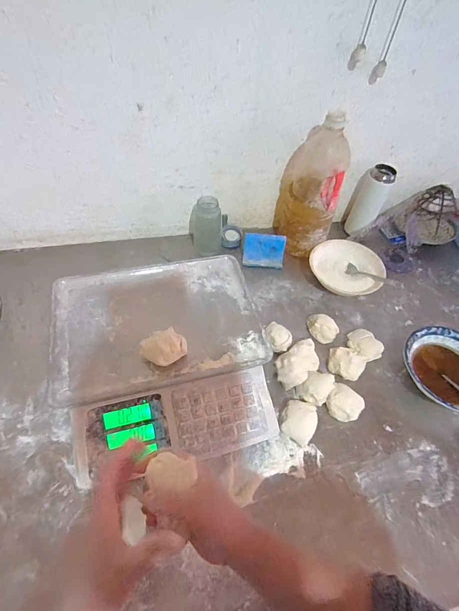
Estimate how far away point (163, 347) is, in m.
0.516
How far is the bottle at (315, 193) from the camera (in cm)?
76.8
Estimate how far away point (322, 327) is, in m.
0.686
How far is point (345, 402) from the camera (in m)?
0.597
